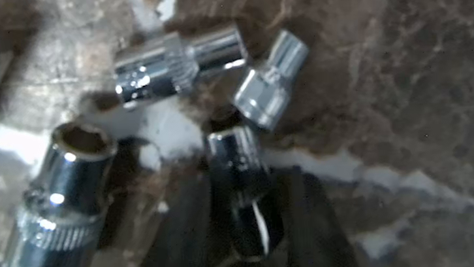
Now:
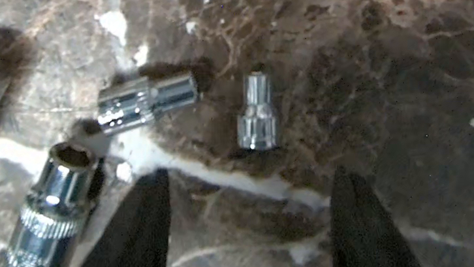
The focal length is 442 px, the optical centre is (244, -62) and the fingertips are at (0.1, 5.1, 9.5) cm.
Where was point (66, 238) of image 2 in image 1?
[80, 248]
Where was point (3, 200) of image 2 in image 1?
out of view
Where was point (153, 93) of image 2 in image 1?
[187, 55]
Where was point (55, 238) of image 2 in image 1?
[64, 250]
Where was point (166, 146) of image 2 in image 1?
[202, 121]
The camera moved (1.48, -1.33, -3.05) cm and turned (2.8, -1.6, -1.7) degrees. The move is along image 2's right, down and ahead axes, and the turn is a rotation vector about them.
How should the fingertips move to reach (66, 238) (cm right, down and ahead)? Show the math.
In image 1: (80, 248)
Lens distortion: small, but non-square pixels can throw off triangulation
Estimated depth ~ 11.2 cm
Right of the camera ~ -4.5 cm
Down from the camera ~ 7.1 cm
Offset = (right, down, depth) - fingertips = (-4.5, 7.1, 11.2) - (0.1, 5.1, 9.5) = (-4.6, 2.0, 1.7) cm
Would the fingertips close on that exact spot? no
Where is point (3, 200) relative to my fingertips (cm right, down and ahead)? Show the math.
In image 1: out of view, so can't triangulate
Estimated depth ~ 12.5 cm
Right of the camera ~ -6.8 cm
Down from the camera ~ 6.9 cm
Offset = (right, down, depth) - fingertips = (-6.8, 6.9, 12.5) - (0.1, 5.1, 9.5) = (-6.9, 1.8, 3.0) cm
Would the fingertips close on that exact spot? no
